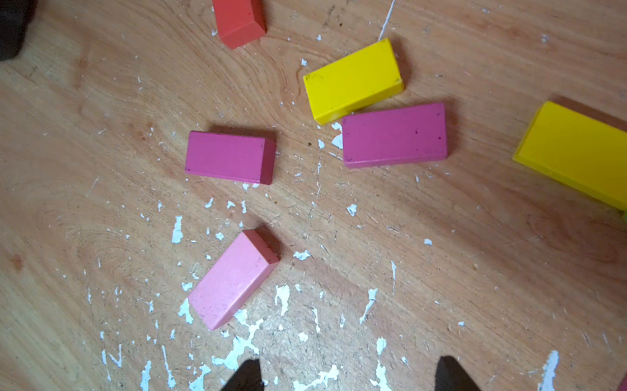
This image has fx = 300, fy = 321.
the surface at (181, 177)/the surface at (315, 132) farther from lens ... The surface at (181, 177)
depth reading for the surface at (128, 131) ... 28 cm
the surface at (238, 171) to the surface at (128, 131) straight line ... 13 cm
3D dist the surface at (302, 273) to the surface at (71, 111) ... 26 cm
